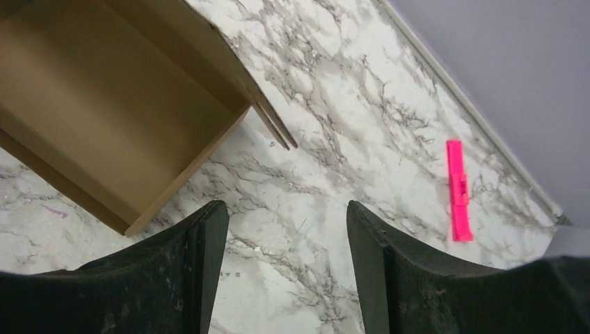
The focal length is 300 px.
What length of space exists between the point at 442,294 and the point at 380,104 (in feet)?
1.428

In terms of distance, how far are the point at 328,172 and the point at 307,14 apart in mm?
232

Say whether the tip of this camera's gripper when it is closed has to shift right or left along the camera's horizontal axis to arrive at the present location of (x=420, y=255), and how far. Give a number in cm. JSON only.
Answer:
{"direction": "right", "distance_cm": 3.8}

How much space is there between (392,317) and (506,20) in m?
0.480

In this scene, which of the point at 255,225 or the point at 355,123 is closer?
the point at 255,225

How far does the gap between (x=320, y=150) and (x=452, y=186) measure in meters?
0.224

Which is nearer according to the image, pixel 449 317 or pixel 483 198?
pixel 449 317

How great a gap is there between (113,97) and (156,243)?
1.050ft

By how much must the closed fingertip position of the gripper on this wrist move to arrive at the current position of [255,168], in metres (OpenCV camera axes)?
(-0.047, -0.019, 0.234)

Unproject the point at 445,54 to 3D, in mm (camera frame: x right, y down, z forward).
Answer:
(248, -190, 499)

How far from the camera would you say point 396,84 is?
18.51 inches

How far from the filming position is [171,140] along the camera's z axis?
14.01 inches

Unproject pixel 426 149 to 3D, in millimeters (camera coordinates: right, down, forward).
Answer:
(202, -31, 471)

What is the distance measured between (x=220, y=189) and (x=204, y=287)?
0.861ft

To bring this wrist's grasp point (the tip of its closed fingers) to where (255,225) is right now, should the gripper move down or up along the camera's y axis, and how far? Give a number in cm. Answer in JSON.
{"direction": "down", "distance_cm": 5.1}

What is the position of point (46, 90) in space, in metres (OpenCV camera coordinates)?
(-0.271, -0.086, 0.324)

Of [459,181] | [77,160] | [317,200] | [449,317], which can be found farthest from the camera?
[459,181]

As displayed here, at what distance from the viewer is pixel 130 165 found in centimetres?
33.9

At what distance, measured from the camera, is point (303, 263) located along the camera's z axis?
385 millimetres

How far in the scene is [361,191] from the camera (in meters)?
0.425

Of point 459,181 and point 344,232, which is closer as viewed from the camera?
point 344,232

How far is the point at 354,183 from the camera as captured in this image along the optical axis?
424mm

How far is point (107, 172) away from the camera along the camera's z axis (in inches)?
13.02

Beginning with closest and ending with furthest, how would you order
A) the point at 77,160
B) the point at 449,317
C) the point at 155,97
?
the point at 449,317 < the point at 77,160 < the point at 155,97

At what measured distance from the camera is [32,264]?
300 mm

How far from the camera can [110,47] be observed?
34.9 centimetres

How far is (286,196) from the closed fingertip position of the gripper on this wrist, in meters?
0.242
